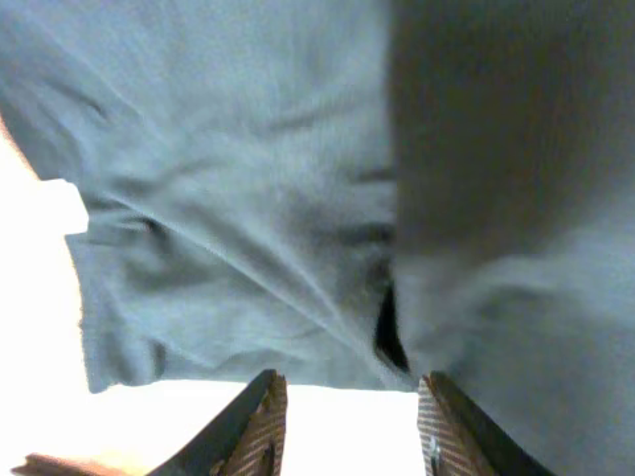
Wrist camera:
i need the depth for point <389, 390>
204 mm.

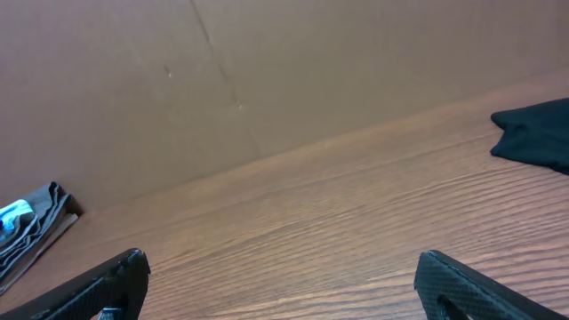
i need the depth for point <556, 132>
371 mm.

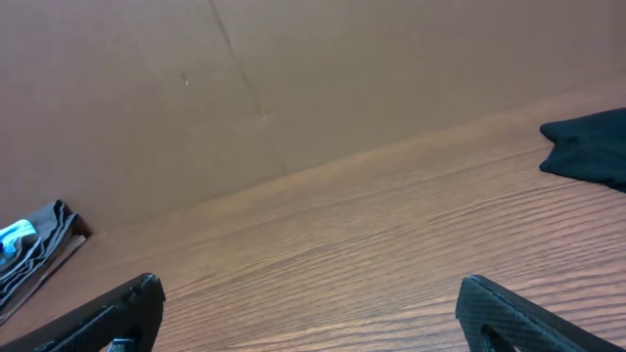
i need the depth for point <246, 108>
586 mm.

